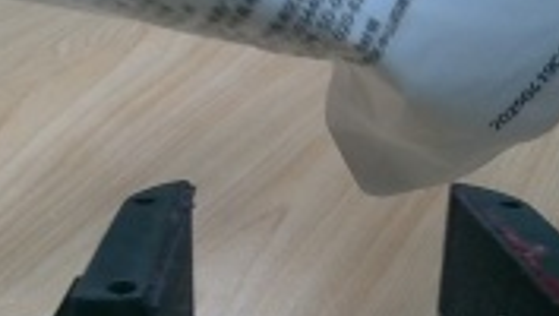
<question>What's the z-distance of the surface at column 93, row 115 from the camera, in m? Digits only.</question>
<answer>0.282</answer>
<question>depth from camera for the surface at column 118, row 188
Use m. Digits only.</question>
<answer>0.240</answer>
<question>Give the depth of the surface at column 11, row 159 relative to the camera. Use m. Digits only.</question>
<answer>0.252</answer>
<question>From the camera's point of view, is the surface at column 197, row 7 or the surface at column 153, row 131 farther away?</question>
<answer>surface at column 153, row 131</answer>
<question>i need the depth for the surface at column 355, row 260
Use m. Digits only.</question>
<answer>0.215</answer>
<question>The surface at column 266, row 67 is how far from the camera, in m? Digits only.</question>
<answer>0.327</answer>
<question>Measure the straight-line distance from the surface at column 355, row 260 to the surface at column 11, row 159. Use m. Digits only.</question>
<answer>0.133</answer>
